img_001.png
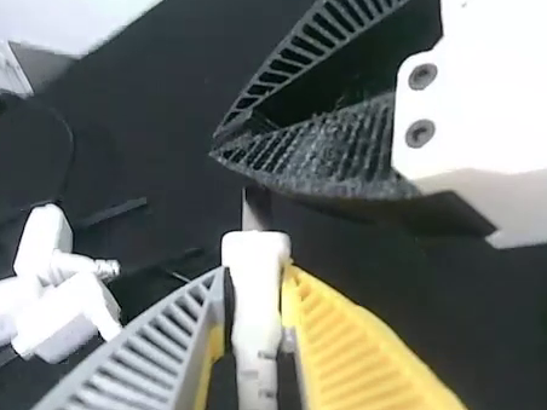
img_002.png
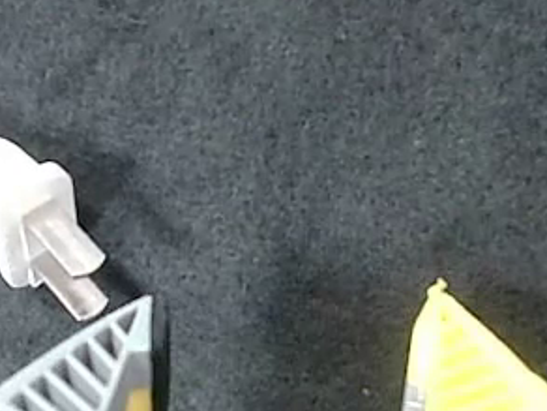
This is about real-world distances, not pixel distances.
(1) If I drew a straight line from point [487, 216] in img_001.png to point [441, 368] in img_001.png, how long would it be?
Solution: 8.1 in.
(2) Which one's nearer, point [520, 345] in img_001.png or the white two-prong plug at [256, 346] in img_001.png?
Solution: The white two-prong plug at [256, 346] in img_001.png.
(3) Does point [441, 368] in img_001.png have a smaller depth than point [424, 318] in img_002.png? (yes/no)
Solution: No.
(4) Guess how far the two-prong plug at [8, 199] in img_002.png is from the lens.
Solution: 5.3 in.
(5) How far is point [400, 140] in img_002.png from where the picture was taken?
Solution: 5.4 in.
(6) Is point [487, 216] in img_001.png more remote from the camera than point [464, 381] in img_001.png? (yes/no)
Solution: No.
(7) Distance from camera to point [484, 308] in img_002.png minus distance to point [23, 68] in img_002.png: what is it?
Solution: -0.9 in.
